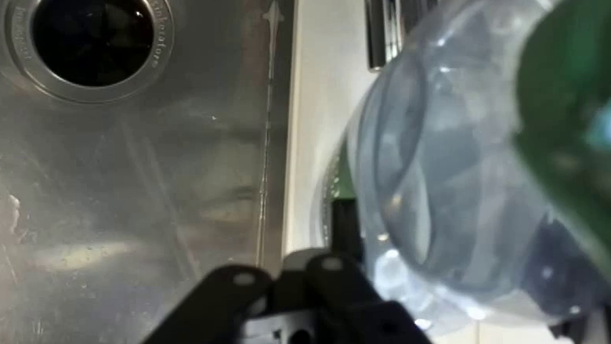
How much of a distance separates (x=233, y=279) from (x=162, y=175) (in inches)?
13.20

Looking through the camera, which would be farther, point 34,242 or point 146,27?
point 146,27

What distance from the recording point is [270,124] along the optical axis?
0.452 m

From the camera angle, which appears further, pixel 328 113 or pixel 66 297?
pixel 66 297

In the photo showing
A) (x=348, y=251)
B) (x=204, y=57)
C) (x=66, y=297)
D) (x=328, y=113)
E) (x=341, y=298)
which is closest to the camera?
(x=341, y=298)

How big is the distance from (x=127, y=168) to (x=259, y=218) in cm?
10.5

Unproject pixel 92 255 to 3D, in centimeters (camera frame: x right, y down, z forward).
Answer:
(-15.3, 6.1, 42.3)

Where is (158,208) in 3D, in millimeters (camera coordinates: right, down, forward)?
(-109, 27, 434)

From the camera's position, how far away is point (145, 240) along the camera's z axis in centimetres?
43.0

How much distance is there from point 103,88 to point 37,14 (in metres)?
0.074

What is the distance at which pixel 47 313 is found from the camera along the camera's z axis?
0.412m

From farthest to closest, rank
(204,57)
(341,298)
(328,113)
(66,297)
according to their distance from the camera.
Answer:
(204,57), (66,297), (328,113), (341,298)

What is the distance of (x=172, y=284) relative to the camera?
0.427m

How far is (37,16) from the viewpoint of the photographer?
1.458 feet

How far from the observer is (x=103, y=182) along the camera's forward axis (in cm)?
43.2

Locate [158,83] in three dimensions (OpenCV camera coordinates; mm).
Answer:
(-113, -68, 449)

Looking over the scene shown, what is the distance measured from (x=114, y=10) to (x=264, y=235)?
21.7 cm

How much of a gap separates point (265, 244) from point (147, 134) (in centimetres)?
12.2

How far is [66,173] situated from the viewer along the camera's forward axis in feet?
1.405

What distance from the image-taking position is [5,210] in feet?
1.371

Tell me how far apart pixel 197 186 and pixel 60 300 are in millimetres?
124

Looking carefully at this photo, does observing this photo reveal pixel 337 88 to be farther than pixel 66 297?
No

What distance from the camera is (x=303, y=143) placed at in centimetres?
28.1
